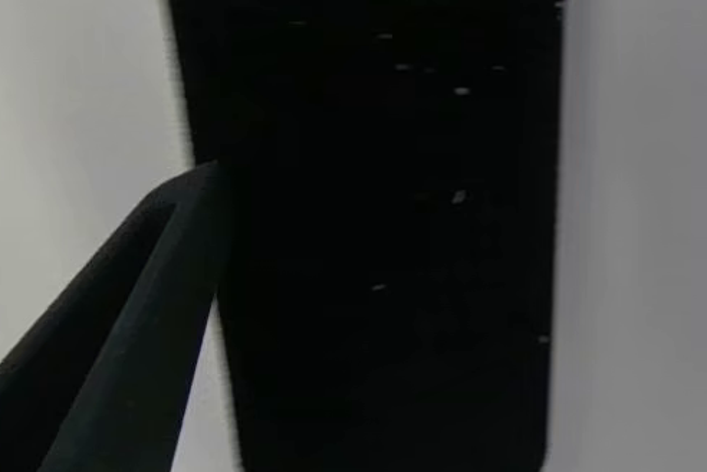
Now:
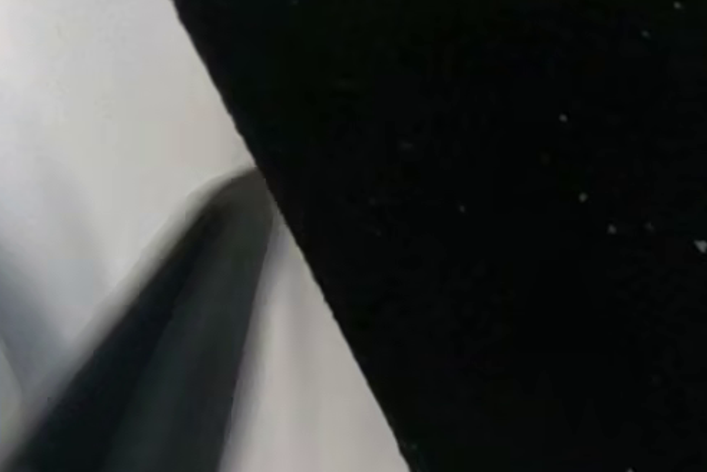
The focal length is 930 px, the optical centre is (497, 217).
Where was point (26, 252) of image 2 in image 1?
out of view
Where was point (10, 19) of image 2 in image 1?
out of view
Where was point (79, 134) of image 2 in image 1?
out of view
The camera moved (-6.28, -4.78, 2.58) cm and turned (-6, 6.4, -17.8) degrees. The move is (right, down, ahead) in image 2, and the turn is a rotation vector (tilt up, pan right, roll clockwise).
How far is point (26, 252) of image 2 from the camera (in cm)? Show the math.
Same point in image 1: out of view, so can't triangulate
Depth by eye ≈ 15.2 cm
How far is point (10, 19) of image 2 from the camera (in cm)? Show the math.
Same point in image 1: out of view, so can't triangulate
Depth by eye ≈ 13.4 cm
